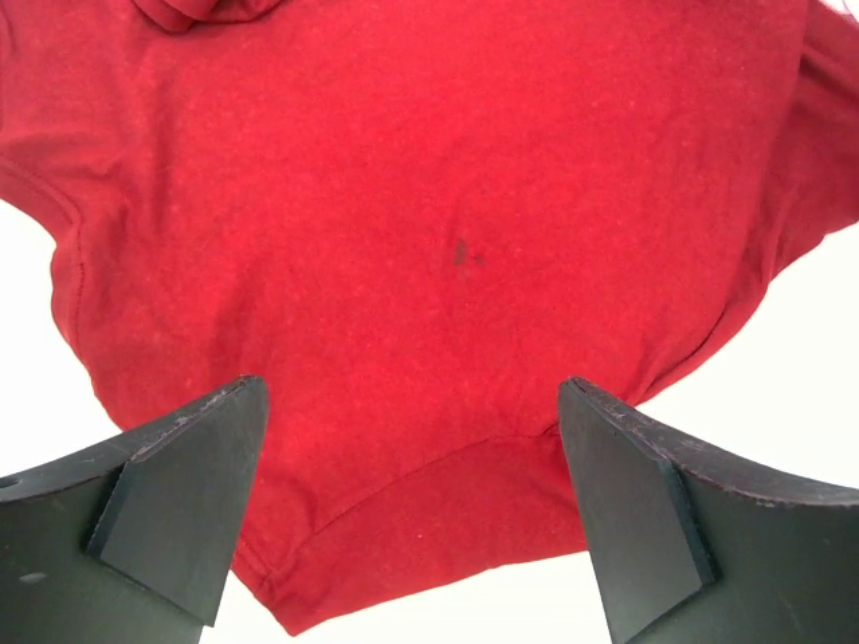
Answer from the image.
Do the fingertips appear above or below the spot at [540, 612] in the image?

above

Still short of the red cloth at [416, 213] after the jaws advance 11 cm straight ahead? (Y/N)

Y

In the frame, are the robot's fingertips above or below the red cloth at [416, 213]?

below

